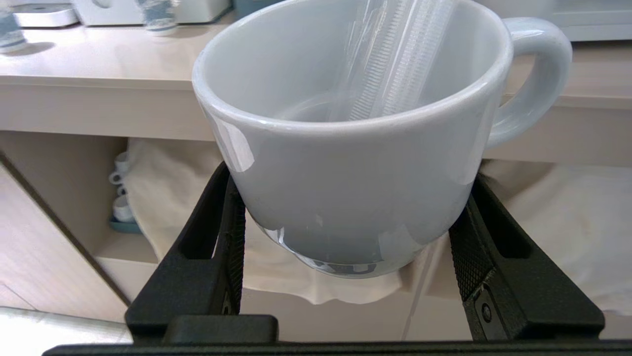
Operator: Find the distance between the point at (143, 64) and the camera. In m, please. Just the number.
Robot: 0.489
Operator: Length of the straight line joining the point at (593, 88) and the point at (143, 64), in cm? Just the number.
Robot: 60.7
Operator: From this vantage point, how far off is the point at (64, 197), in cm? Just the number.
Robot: 73.8
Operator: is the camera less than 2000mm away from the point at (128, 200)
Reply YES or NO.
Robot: YES.
